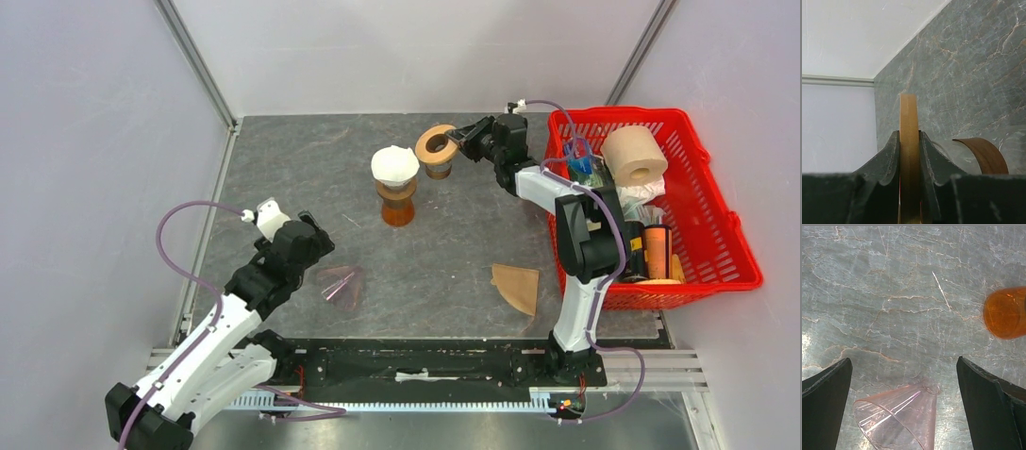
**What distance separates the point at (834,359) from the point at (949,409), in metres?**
0.19 meters

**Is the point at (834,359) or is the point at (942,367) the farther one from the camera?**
The point at (942,367)

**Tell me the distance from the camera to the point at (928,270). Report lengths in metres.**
0.32 meters

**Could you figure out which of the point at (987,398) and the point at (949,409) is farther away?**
The point at (949,409)

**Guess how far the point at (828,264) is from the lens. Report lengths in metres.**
0.26 meters

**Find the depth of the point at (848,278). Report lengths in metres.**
0.27 meters

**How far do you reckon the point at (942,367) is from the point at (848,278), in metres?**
0.19 meters

